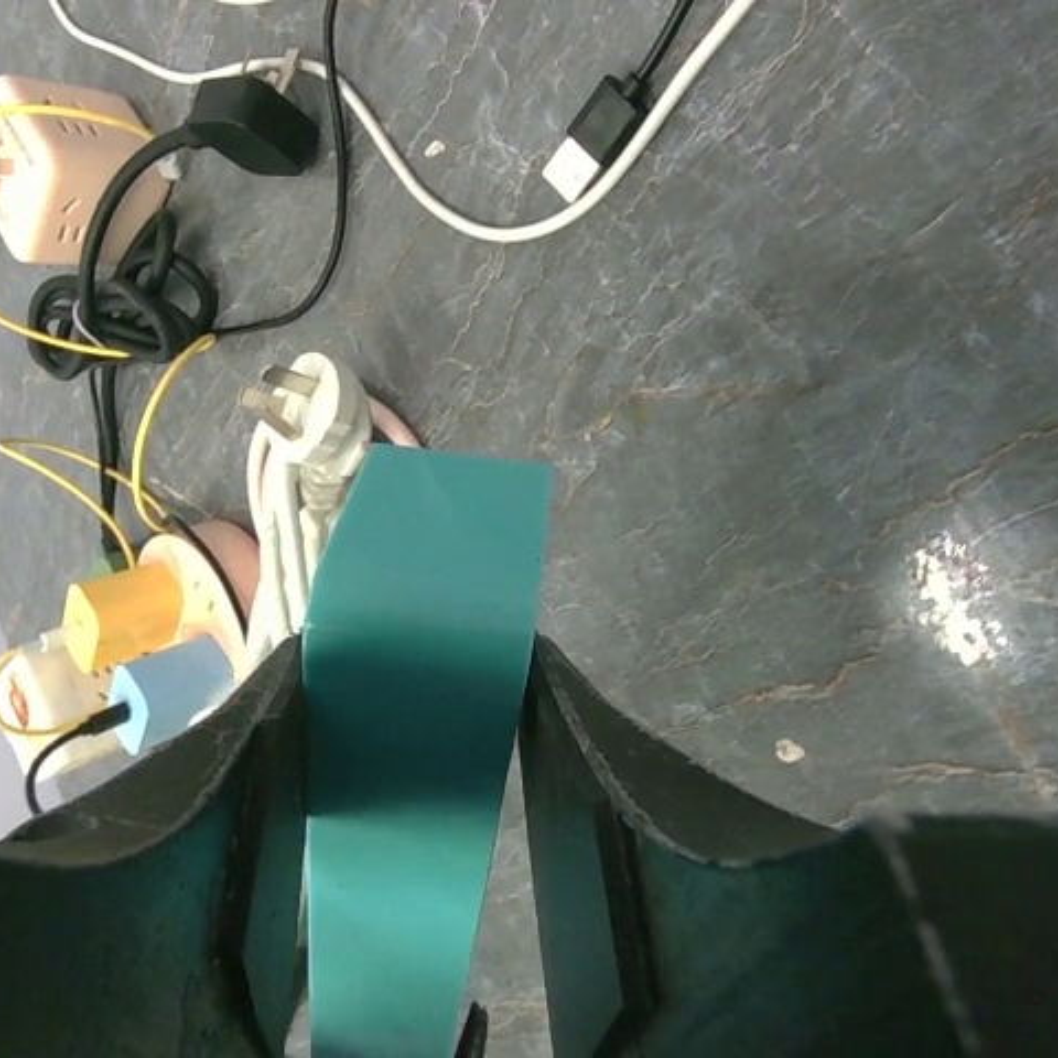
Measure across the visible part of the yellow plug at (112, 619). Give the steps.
Actual span ≈ 5.2 cm
Edge pixels: (65, 633), (182, 601)
Span in the image = sqrt((182 - 65)^2 + (633 - 601)^2) = 121 px
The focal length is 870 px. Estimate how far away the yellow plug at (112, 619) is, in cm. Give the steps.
Depth = focal length * actual span / span in the image = 870 * 5.2 / 121 = 37.4 cm
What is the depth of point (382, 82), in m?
0.27
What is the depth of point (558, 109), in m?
0.23
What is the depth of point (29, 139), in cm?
33.3
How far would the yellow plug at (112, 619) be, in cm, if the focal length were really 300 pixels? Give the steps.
Depth = focal length * actual span / span in the image = 300 * 5.2 / 121 = 12.9 cm
